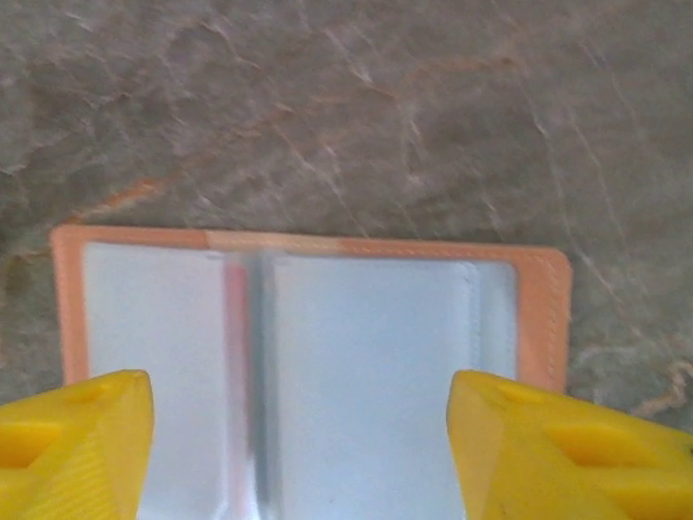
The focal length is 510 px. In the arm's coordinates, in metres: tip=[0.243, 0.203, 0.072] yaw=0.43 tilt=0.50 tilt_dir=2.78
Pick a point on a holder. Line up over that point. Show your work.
Holder: pixel (385, 326)
Spot straight below the gripper: (371, 307)
Error right in the image ≈ 0.004 m
Error up in the image ≈ -0.005 m
Image right, in the arm's axes = (cos(yaw), sin(yaw)) = (cos(0.43), sin(0.43)) = (0.909, 0.417)
Image up, in the arm's axes = (-sin(yaw), cos(yaw)) = (-0.417, 0.909)
Move = error right × image right + error up × image up = 0.004 × (0.909, 0.417) + (-0.005) × (-0.417, 0.909) = (0.006, -0.003) m
New position = tip + move = (0.243, 0.203) + (0.006, -0.003) = (0.249, 0.200) m
Distance to move = √(0.006² + (-0.003)²) = 0.007 m
Lined up before moving (within 0.02 m)? 0.007 < 0.02, so yes
